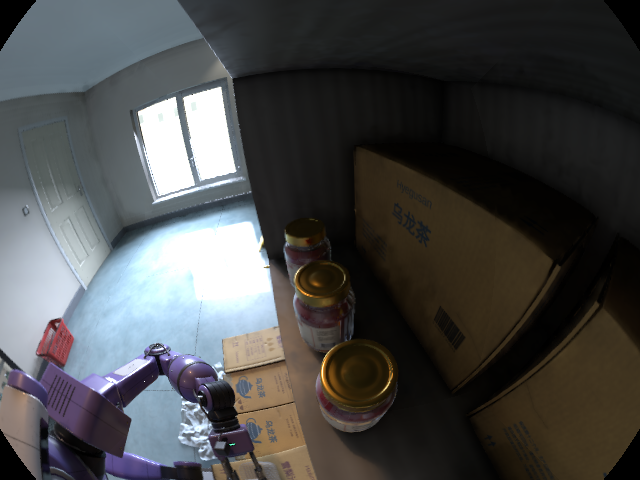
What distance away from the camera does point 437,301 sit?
0.695 ft

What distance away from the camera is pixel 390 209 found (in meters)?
0.277

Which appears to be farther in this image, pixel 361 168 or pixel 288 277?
pixel 288 277

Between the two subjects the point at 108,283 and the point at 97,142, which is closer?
the point at 108,283

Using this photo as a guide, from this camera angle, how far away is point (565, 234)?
0.096m

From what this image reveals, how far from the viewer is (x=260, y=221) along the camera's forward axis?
1.277 ft

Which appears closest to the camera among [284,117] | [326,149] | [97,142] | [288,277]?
[284,117]

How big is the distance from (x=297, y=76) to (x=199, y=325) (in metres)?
1.546

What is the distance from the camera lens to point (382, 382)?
13.5cm

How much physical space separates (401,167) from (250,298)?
1.496 meters

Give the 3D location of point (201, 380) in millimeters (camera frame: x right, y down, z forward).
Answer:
(-276, 327, 398)

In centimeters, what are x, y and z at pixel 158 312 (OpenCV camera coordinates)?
(-128.0, 57.4, 138.8)

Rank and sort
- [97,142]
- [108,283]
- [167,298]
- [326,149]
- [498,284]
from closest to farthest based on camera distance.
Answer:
[498,284] < [326,149] < [167,298] < [108,283] < [97,142]

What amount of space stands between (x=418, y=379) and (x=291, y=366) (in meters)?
0.159

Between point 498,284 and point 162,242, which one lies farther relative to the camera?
point 162,242

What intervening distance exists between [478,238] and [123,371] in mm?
756

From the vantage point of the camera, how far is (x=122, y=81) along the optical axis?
158.5cm

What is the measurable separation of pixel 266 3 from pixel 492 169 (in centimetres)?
29.7

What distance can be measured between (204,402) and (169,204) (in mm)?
3221

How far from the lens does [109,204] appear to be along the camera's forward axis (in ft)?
7.506

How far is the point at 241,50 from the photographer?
137 mm

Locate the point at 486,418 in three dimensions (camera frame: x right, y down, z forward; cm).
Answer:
(16.6, 17.8, 12.7)

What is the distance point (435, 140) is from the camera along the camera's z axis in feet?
1.280
